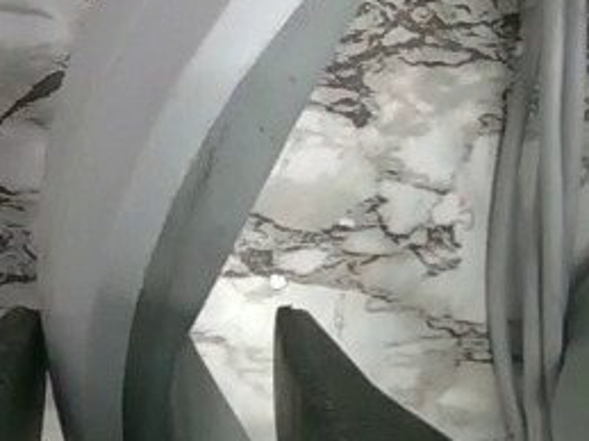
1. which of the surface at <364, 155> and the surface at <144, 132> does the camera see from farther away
surface at <364, 155>
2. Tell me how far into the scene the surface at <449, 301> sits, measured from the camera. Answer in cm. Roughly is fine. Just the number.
22
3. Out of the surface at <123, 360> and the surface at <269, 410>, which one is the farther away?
surface at <269, 410>
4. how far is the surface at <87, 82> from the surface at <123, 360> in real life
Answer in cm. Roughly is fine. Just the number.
3
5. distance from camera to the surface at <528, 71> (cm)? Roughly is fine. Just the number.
20
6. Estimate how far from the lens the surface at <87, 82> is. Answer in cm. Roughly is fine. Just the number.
12
